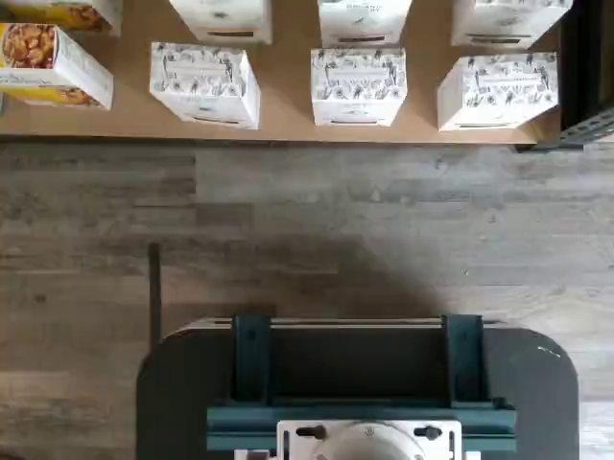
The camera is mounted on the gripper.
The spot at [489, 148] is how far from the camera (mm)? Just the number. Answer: 997
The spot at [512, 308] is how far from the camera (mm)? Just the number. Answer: 991
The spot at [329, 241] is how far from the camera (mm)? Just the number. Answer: 1001
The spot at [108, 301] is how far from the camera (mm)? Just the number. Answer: 1011
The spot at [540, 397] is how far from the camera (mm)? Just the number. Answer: 669
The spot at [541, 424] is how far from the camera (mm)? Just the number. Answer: 669
